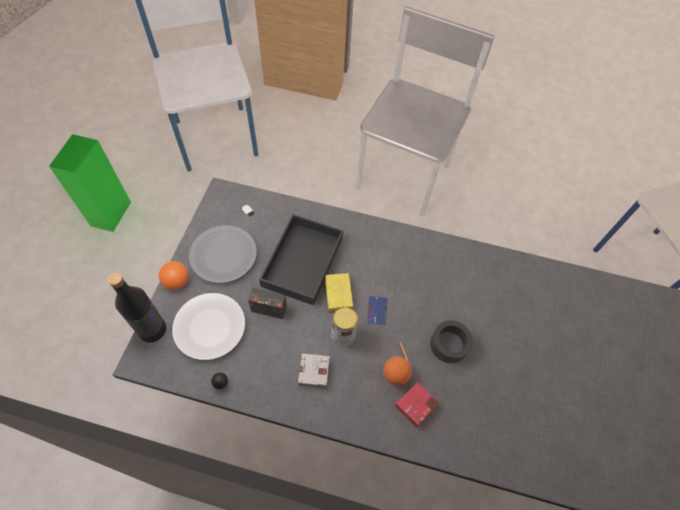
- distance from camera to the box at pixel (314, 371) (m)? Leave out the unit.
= 1.33
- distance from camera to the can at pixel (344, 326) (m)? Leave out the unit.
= 1.29
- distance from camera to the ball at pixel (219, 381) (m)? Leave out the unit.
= 1.29
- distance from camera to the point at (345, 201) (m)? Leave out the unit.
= 2.76
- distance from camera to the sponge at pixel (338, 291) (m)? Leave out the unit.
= 1.44
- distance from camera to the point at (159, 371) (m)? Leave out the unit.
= 1.34
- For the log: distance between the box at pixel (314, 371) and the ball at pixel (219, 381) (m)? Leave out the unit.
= 0.24
